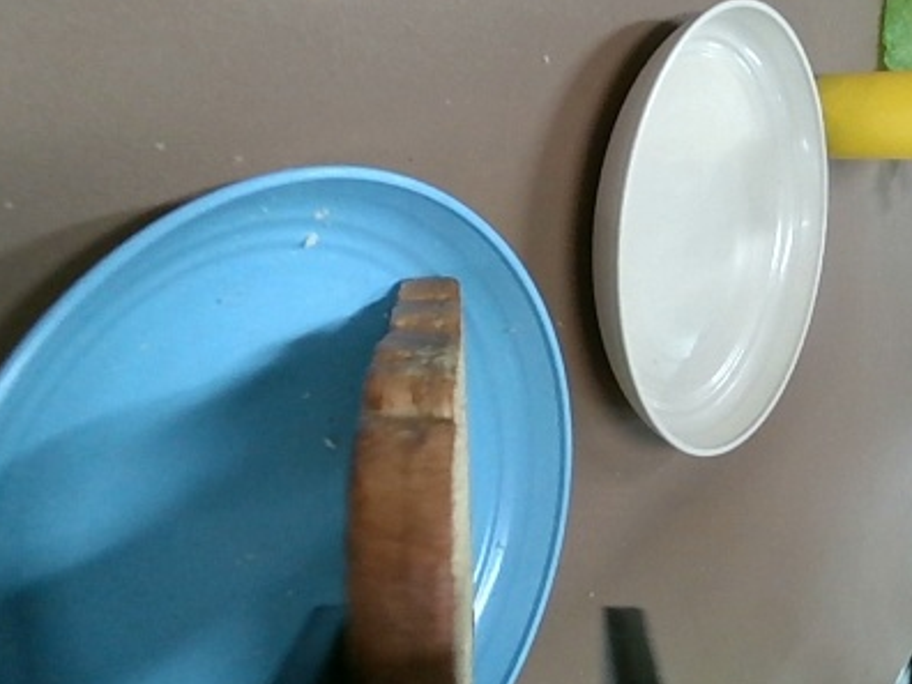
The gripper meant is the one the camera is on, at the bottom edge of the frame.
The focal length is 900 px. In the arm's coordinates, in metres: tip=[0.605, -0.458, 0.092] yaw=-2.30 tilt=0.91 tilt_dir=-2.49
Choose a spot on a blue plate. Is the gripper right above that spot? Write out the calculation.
Blue plate: pixel (130, 542)
Where the gripper would land: (205, 522)
Error right in the picture ≈ -0.020 m
Error up in the picture ≈ 0.003 m
Picture right, in the arm's axes = (cos(yaw), sin(yaw)) = (cos(-2.30), sin(-2.30)) = (-0.666, -0.746)
Picture up, in the arm's axes = (-sin(yaw), cos(yaw)) = (0.746, -0.666)
Move = error right × picture right + error up × picture up = -0.020 × (-0.666, -0.746) + 0.003 × (0.746, -0.666) = (0.016, 0.013) m
Target = tip + move = (0.605, -0.458) + (0.016, 0.013) = (0.621, -0.445) m
Distance to move = √(0.016² + 0.013²) = 0.021 m
Lined up (within 0.02 m)? 0.021 ≥ 0.02, so no
